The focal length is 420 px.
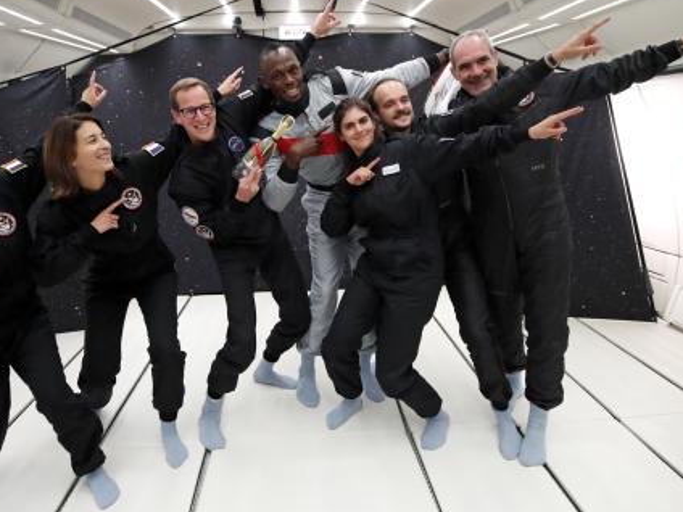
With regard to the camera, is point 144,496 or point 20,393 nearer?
point 144,496

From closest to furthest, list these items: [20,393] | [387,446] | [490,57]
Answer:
[490,57] → [387,446] → [20,393]

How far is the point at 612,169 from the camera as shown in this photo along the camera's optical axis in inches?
145

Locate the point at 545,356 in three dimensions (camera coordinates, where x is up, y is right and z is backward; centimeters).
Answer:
(-51, 103, -226)

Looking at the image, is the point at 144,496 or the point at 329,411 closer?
the point at 144,496

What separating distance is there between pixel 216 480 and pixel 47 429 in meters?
1.26

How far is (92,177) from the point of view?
6.61 ft

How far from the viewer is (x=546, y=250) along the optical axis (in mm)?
2127

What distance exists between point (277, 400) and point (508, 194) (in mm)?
1920

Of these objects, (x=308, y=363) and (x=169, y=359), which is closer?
(x=169, y=359)

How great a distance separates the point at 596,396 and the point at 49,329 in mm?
3275

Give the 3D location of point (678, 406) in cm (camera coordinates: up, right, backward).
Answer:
(-92, 207, -280)

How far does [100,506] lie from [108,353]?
0.74m

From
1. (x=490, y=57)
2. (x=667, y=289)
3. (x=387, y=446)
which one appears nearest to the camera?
(x=490, y=57)

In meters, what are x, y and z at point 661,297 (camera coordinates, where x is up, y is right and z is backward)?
(-0.34, 2.80, -3.92)

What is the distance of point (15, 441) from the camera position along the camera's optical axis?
250 centimetres

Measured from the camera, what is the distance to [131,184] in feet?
6.94

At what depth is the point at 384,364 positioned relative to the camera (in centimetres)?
227

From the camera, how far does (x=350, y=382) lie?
2472 mm

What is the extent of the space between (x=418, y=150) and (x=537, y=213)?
0.66m

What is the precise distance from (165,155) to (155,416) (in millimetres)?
1660

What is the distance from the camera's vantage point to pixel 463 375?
10.3 feet

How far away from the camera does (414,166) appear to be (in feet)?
6.86
